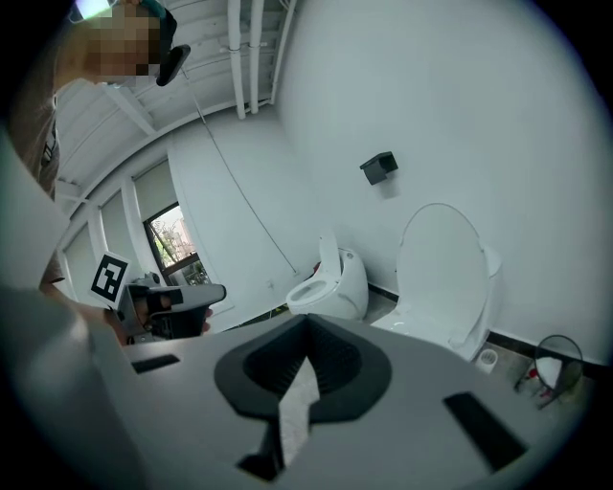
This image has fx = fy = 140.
Report the depth value at point <177, 255>.
Options: 411.6 centimetres | 153.7 centimetres | 251.5 centimetres | 673.5 centimetres
153.7 centimetres
How far off is point <340, 138> from point <341, 303>?
Options: 116.8 centimetres | 57.6 centimetres
116.8 centimetres
Is point <385, 283> or point <266, 203> the nearer one?
Options: point <385, 283> | point <266, 203>
point <385, 283>
point <341, 303> further from lens than point <297, 177>
Options: Yes | No
No
In this photo, does point <340, 138> lie less than 200 centimetres from the point the shot was taken from?
Options: No | Yes
Yes
Range to point <413, 318>?
Options: 6.5 centimetres | 12.4 centimetres | 23.5 centimetres | 44.6 centimetres
44.6 centimetres
I'm wondering how far point <413, 318> is from point <297, 177>.
Options: 542.5 centimetres | 172.0 centimetres | 963.5 centimetres | 305.5 centimetres
172.0 centimetres
